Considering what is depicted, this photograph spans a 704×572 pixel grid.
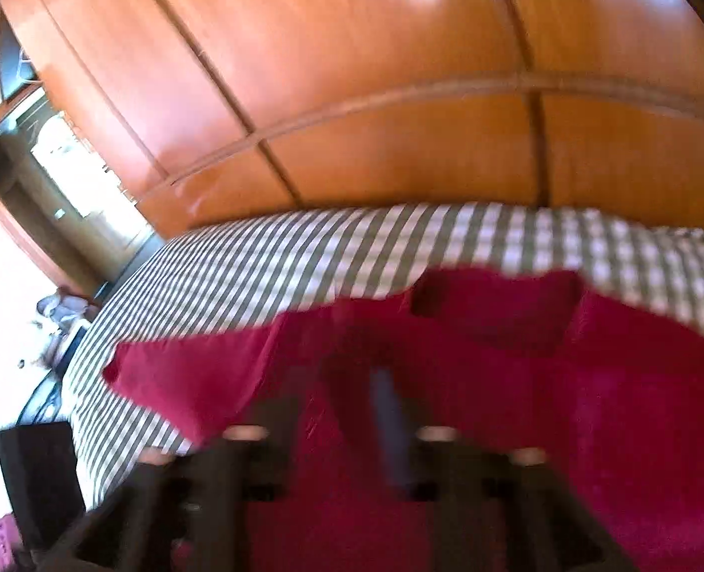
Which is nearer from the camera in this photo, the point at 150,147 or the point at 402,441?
the point at 402,441

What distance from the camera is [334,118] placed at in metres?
0.344

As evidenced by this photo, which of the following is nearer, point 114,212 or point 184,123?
point 184,123

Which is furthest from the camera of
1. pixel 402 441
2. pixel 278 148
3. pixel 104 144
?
pixel 104 144

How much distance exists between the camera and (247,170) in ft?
1.639

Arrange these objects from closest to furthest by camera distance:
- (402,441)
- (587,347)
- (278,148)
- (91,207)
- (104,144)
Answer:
(402,441)
(587,347)
(278,148)
(104,144)
(91,207)

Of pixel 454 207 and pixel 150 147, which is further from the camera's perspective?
pixel 150 147

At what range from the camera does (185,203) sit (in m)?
0.683

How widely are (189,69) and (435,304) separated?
494 millimetres

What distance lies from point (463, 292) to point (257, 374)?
0.657ft

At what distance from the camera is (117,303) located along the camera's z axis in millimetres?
664

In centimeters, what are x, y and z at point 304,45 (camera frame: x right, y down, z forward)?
(-5.0, -28.0, 26.9)

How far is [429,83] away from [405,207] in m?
0.156

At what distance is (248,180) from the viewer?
20.56 inches

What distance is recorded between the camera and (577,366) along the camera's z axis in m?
0.152

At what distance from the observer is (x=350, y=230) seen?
379 millimetres

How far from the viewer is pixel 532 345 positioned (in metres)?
0.182

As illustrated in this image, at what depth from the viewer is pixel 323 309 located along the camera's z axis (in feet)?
0.932

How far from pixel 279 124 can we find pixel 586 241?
0.409 meters

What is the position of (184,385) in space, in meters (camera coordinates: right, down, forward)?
(-0.190, 0.113, 0.298)

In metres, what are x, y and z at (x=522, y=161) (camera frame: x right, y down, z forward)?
(0.183, -0.133, 0.270)

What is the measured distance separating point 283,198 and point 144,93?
386 millimetres

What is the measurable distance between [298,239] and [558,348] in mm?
345
